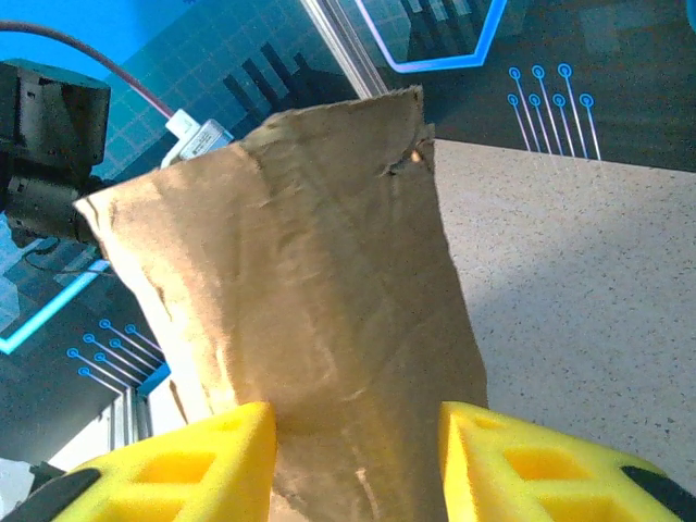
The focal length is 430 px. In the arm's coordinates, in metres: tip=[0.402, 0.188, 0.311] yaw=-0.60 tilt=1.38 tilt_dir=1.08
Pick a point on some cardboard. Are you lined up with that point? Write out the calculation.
Cardboard: pixel (284, 260)
Going straight down, the gripper lands at: (358, 426)
Offset right in the image ~ 0.002 m
Offset up in the image ~ 0.020 m
Image right, in the arm's axes = (cos(yaw), sin(yaw)) = (cos(-0.60), sin(-0.60)) = (0.825, -0.565)
Image up, in the arm's axes = (-sin(yaw), cos(yaw)) = (0.565, 0.825)
Move = offset right * image right + offset up * image up = 0.002 * (0.825, -0.565) + 0.020 * (0.565, 0.825) = (0.013, 0.015) m
Goal = tip + move = (0.402, 0.188) + (0.013, 0.015) = (0.415, 0.203) m
Length of the move = sqrt(0.013**2 + 0.015**2) = 0.01985 m
Lined up (within 0.02 m)? 0.01985 < 0.02, so yes
